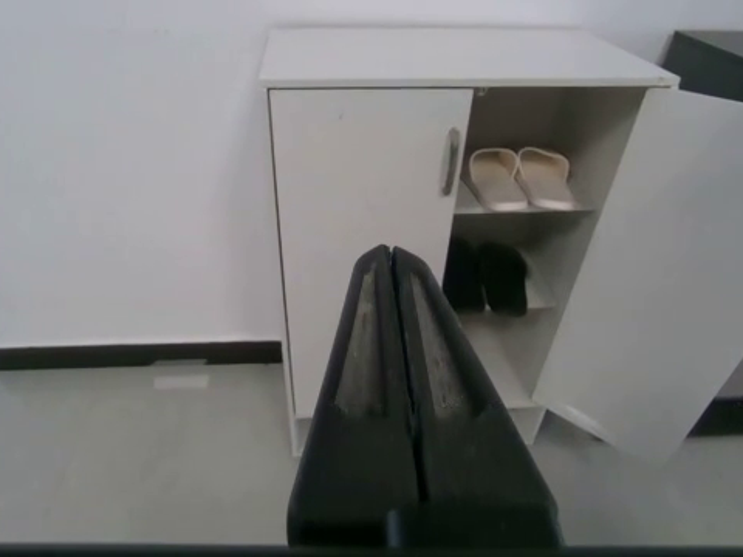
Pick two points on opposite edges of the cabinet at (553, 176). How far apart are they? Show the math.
True span ~ 57.0 cm
Opposite edges: (551, 411), (555, 30)
Span in the image = sqrt((555 - 551)**2 + (411 - 30)**2) = 381 px
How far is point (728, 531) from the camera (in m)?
0.800
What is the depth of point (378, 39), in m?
0.625
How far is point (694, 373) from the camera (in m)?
0.649
